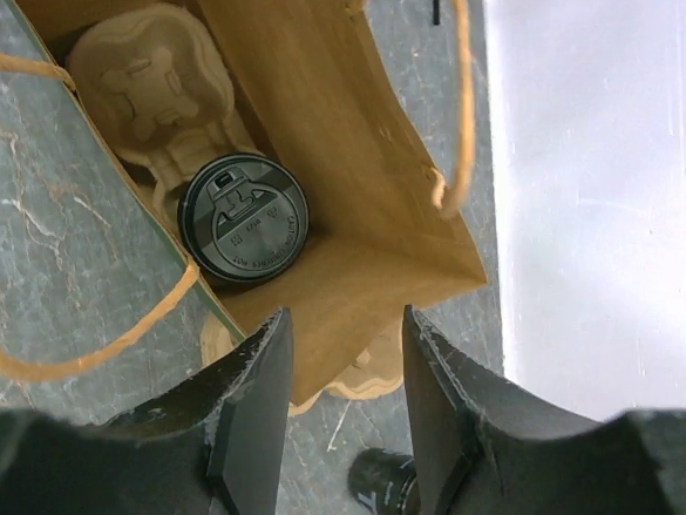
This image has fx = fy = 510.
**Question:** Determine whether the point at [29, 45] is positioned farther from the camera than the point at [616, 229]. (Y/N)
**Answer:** N

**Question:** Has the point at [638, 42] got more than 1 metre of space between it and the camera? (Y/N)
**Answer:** N

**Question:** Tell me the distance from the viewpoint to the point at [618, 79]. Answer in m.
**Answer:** Approx. 0.628 metres

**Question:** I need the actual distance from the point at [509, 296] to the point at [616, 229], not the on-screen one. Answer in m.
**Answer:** Approx. 0.180 metres

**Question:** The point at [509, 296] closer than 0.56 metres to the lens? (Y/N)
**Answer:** N

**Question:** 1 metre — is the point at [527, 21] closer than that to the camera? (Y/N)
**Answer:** Y

